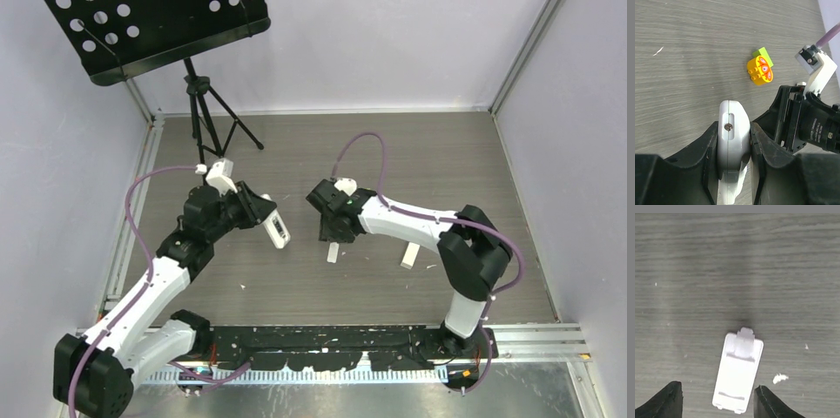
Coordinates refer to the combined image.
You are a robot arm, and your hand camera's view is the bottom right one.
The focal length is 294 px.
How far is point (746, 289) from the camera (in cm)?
17.0
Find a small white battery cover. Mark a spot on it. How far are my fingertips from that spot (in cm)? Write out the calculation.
Where the fingertips would meet: at (717, 391), depth ≈ 14.9 cm
Small white battery cover: at (736, 372), depth ≈ 19.1 cm
Forward = object depth - fingertip depth = 19.1 - 14.9 = 4.2 cm
Right of the fingertips ≈ 1.2 cm
Down from the fingertips ≈ -0.8 cm
Total distance = √(forward² + right² + down²) = √(4.2² + 1.2² + (-0.8)²) = 4.4 cm
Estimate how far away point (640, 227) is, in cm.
16.4
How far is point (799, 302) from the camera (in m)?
0.168
